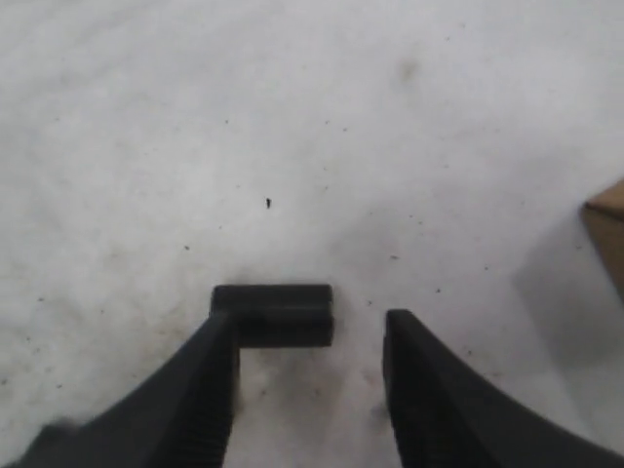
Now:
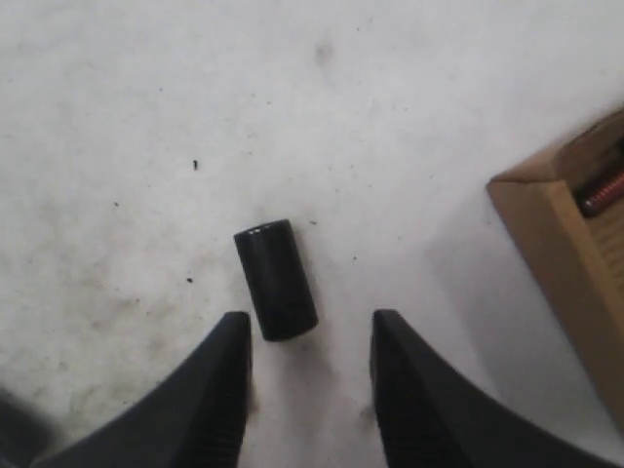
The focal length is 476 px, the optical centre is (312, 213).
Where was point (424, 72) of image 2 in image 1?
[520, 86]
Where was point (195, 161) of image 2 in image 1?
[268, 199]
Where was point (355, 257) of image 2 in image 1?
[438, 289]
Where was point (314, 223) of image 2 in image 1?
[395, 258]
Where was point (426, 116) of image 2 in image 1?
[520, 136]
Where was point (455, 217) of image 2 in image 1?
[544, 244]
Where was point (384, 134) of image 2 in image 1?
[473, 158]
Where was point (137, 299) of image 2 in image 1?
hidden
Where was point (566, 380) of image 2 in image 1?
out of view
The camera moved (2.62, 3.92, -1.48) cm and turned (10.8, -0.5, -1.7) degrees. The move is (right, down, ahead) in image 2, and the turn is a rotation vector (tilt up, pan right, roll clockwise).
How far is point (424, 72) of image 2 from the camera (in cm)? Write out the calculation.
In image 1: (520, 86)
Lens distortion: small
Corrected for the turn = (520, 86) rotated by (-10.8, 0.5, 1.7) degrees = (521, 184)
Parallax in y = 184 - 72 = 112 px
Pixels from centre = 184 - 213 = -29 px
Depth = (focal length · move down - pixels from centre · move ahead) / parallax = (476 · 3.92 - (-29) · (-1.48)) / 112 = (1865.92 - 42.92) / 112 = 1823 / 112 = 16.3 cm
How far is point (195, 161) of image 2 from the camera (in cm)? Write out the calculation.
In image 1: (268, 199)
Lens distortion: small
Corrected for the turn = (268, 199) rotated by (-10.8, 0.5, 1.7) degrees = (271, 288)
Parallax in y = 288 - 161 = 127 px
Pixels from centre = 288 - 213 = 75 px
Depth = (focal length · move down - pixels from centre · move ahead) / parallax = (476 · 3.92 - 75 · (-1.48)) / 127 = (1865.92 - (-111)) / 127 = 1976.92 / 127 = 15.6 cm
